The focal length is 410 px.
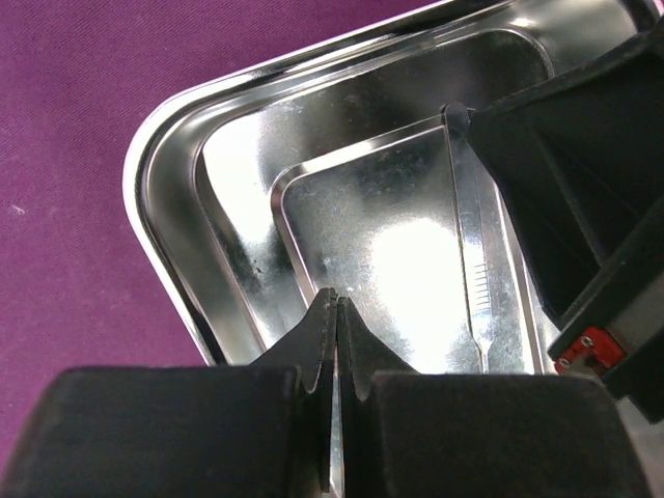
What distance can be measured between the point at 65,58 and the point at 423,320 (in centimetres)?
16.7

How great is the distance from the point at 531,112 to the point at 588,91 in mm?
19

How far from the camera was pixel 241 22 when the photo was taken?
0.137 m

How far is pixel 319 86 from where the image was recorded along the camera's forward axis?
0.478ft

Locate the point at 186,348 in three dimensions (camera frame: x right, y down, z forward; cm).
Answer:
(-6.5, 4.1, 17.3)

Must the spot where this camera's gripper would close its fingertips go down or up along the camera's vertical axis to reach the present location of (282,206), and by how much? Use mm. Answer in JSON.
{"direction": "up", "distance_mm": 36}

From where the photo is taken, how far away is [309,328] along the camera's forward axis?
0.106 meters

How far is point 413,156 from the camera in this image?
15.7cm

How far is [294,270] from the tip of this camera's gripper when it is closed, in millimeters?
27

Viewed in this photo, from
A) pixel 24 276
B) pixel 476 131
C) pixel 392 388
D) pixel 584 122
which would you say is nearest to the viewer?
pixel 392 388

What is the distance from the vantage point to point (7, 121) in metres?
0.138

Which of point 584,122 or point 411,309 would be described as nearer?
point 584,122

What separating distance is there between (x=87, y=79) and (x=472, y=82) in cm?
13.7

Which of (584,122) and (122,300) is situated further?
(122,300)

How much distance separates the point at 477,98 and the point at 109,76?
0.132 meters

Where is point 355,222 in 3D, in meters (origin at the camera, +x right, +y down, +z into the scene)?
(0.007, -0.012, 0.164)

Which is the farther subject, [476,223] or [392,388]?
[476,223]

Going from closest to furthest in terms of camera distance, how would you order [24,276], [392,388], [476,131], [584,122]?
[392,388] < [584,122] < [476,131] < [24,276]

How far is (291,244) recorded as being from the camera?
164 mm

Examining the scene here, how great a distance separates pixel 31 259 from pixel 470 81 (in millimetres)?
180

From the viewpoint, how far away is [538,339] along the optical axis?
0.617 feet

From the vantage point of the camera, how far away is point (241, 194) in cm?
15.5

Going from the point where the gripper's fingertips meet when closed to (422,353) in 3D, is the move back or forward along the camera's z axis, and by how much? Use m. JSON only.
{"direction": "forward", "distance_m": 0.036}

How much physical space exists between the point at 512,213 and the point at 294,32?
9.5 centimetres

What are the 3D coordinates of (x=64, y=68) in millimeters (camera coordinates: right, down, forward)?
(-92, -62, 135)

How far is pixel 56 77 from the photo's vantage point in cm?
13.5

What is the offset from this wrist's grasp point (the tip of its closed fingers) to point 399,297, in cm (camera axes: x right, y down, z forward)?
(2.7, 0.1, 2.6)
